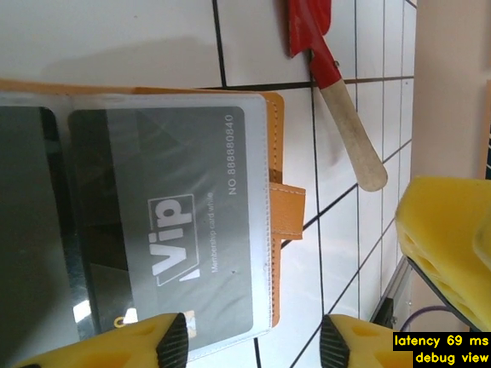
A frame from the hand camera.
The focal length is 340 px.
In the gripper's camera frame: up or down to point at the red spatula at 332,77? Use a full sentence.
Pointing the TCP at the red spatula at 332,77 means moving it in the image up.
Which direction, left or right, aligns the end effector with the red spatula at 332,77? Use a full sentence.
The lateral correction needed for the red spatula at 332,77 is to the right.
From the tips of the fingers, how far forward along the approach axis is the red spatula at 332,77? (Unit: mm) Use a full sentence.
The gripper's remaining advance to be level with the red spatula at 332,77 is 174 mm.
